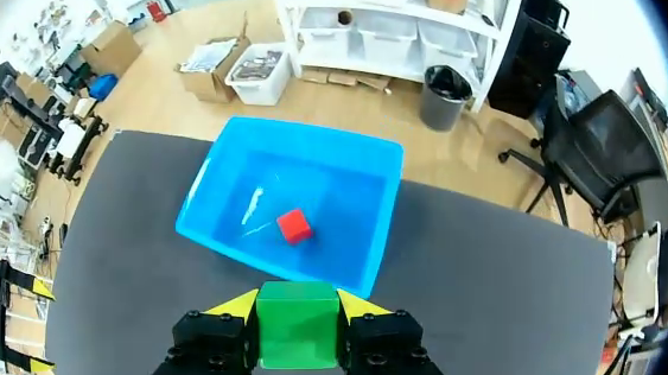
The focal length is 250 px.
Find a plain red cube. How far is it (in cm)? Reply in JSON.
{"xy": [294, 227], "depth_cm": 27.9}
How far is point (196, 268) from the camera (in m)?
0.311
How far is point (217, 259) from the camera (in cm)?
31.2
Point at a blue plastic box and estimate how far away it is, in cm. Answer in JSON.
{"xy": [266, 167], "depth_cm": 34.9}
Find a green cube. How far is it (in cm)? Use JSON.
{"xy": [297, 313], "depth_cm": 9.5}
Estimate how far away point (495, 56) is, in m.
0.793
